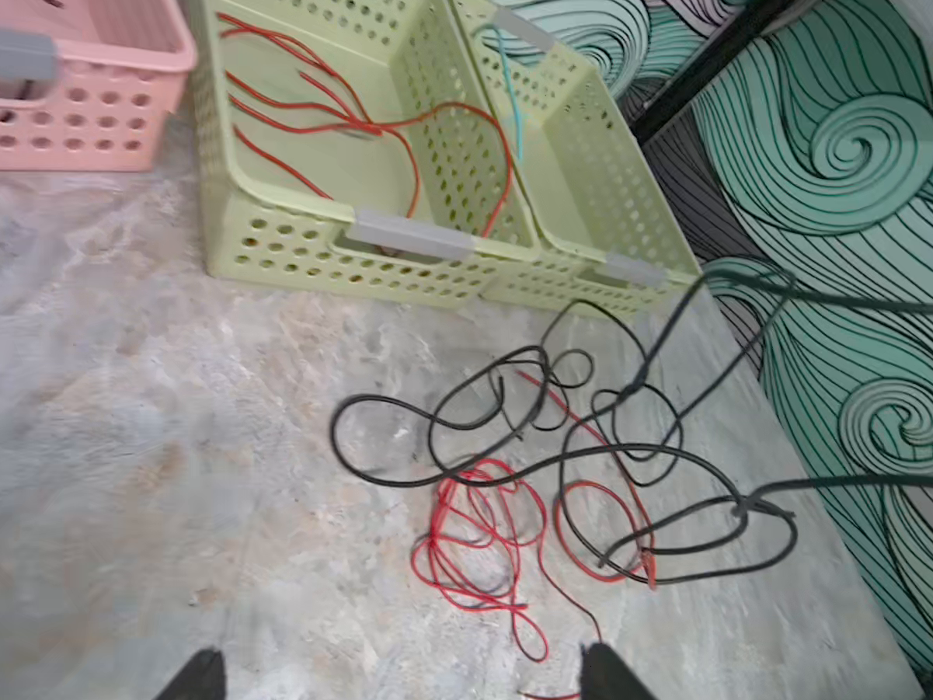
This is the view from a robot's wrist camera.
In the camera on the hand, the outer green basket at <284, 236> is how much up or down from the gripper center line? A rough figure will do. Should be 2 centimeters up.
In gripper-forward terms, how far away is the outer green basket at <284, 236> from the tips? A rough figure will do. It's 23 centimeters.
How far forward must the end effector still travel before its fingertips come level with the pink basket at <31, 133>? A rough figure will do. 22 centimeters from the fingertips.
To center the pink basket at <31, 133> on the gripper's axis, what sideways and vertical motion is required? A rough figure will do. It's 18 centimeters to the left and 7 centimeters up in the gripper's frame.
